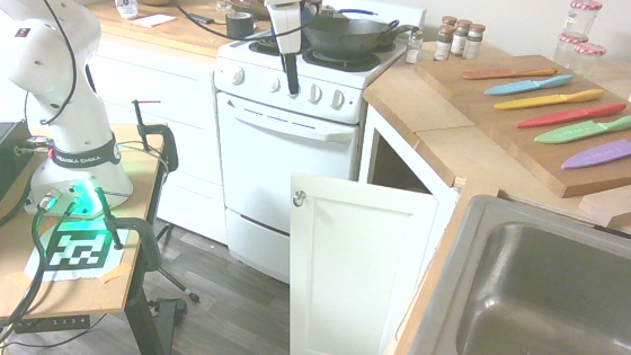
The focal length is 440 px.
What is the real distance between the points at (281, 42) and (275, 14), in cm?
4.6
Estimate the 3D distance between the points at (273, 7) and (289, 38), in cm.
5.6
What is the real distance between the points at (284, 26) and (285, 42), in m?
0.03
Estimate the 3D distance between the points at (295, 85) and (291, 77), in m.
0.02
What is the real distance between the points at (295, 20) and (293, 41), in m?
0.03
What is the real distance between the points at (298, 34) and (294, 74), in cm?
10.3
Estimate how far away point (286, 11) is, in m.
0.74
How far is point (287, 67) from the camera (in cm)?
84.2
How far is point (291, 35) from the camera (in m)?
0.76
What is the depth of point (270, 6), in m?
0.75
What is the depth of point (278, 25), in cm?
75.2
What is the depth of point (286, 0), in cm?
73.7
